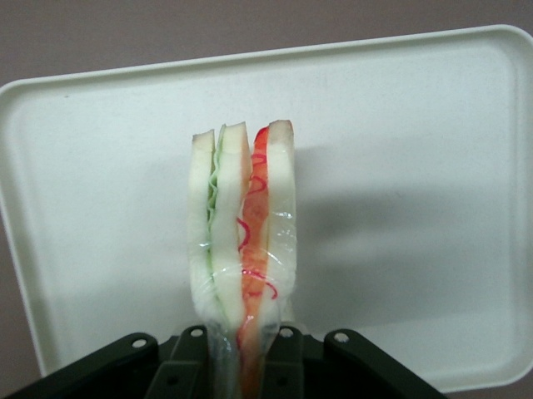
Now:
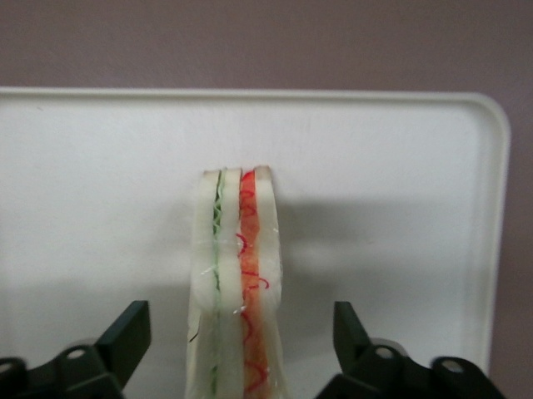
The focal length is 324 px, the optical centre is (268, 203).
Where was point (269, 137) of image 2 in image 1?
[286, 97]
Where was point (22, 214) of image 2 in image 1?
[61, 198]
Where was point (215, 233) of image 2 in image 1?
moved
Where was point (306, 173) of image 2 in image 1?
[328, 130]
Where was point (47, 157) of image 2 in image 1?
[77, 141]
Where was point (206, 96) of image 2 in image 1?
[220, 63]
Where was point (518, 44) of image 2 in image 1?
out of view
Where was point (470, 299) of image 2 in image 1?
[516, 247]
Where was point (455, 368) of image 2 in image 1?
on the gripper
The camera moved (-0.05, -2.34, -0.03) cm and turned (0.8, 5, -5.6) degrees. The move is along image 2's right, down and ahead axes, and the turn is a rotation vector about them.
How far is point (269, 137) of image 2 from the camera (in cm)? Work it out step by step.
Match in image 1: (286, 97)
Lens distortion: small
Without the rotation = (286, 97) rotated by (-0.8, -5, 5.6) degrees = (268, 103)
Shift in y = 103 − 137 = -34 px
Pixels from centre = 103 − 203 = -100 px
Depth = (focal length × move down − pixels from centre × move ahead) / shift = (324 × (-2.34) − (-100) × (-0.03)) / (-34) = (-758.16 − 3) / (-34) = -761.16 / (-34) = 22.4 cm
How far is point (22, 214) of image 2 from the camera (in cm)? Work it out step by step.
Match in image 1: (61, 198)
Lens distortion: small
Without the rotation = (61, 198) rotated by (-0.8, -5, 5.6) degrees = (20, 179)
Shift in y = 179 − 214 = -35 px
Pixels from centre = 179 − 203 = -24 px
Depth = (focal length × move down − pixels from centre × move ahead) / shift = (324 × (-2.34) − (-24) × (-0.03)) / (-35) = (-758.16 − 0.72) / (-35) = -758.88 / (-35) = 21.7 cm
